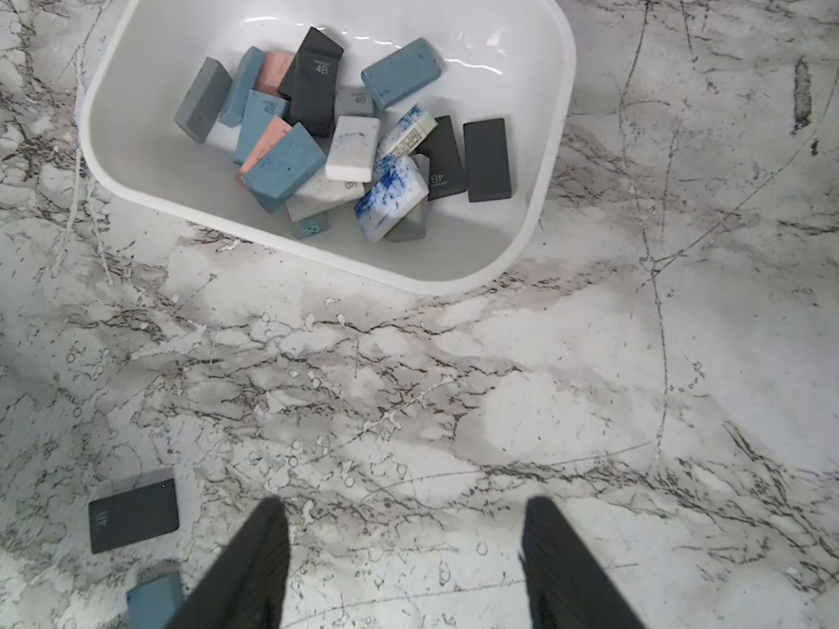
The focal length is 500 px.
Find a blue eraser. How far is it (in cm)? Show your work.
Location: (409, 68)
Edge pixels: (368, 92), (434, 55)
Span in pixels = sqrt((434 - 368)^2 + (92 - 55)^2) = 76 px
Physical span ≈ 4.7 cm
Distance from the camera = focal length * physical span / span in pixels = 500 * 4.7 / 76 = 30.9 cm
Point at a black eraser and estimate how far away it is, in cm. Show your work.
Location: (483, 137)
Edge pixels: (482, 121), (490, 200)
Span in pixels = sqrt((490 - 482)^2 + (200 - 121)^2) = 79 px
Physical span ≈ 4.6 cm
Distance from the camera = focal length * physical span / span in pixels = 500 * 4.6 / 79 = 29.1 cm
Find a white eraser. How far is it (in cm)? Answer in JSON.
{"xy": [355, 134], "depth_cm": 29.0}
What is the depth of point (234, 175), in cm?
29.9
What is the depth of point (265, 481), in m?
0.277
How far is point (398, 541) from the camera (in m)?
0.262
